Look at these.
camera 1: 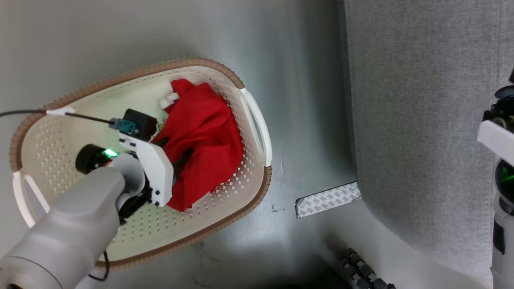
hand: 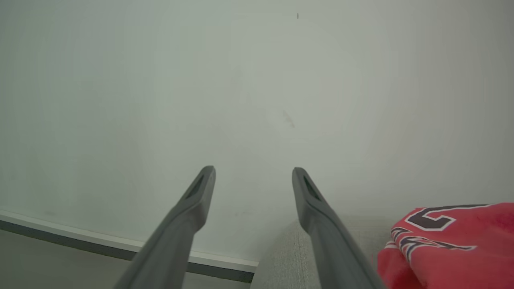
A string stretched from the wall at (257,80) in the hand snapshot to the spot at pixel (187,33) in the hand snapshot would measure 13cm.
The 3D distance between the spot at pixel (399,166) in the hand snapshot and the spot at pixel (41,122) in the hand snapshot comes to 72cm.
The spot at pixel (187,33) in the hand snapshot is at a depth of 31cm.
